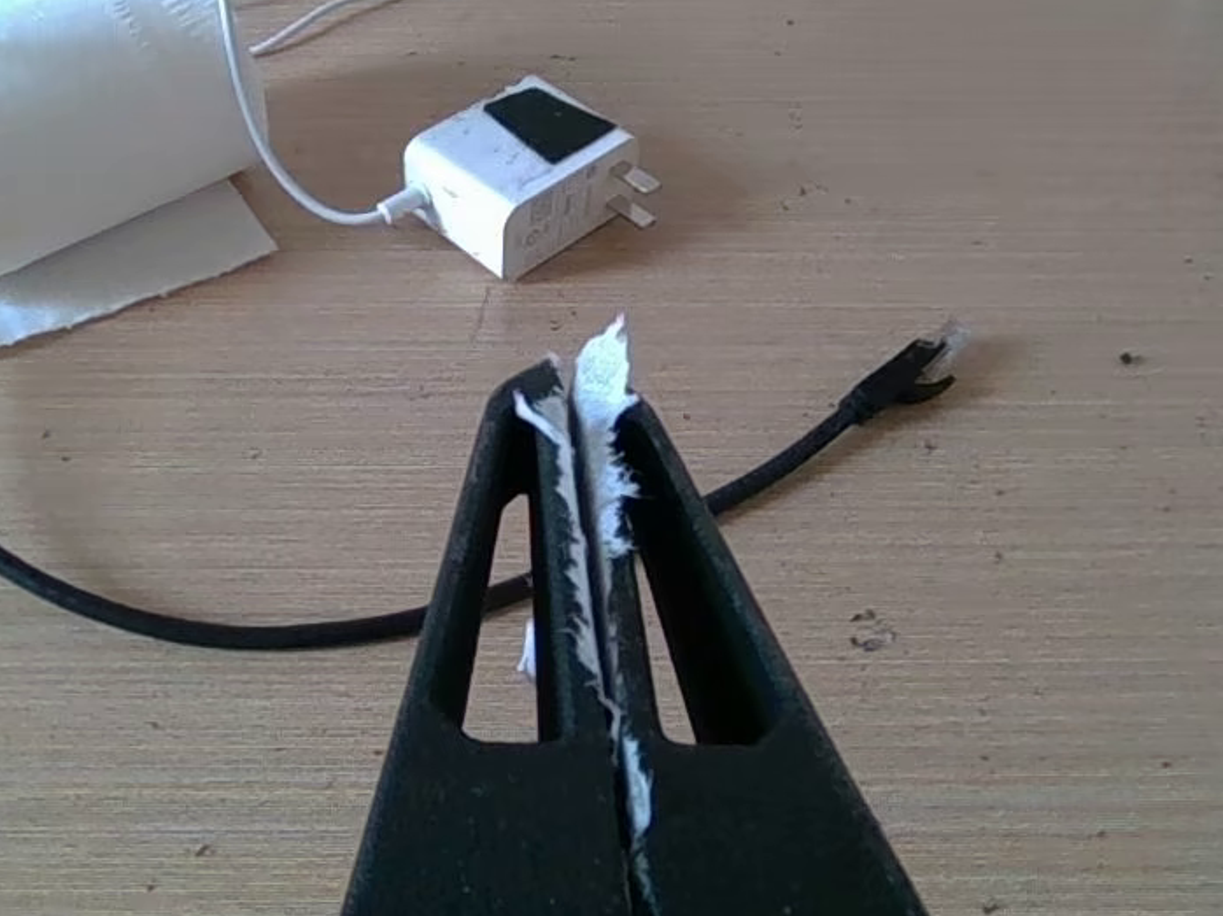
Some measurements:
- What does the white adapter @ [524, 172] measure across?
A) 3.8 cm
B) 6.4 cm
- B
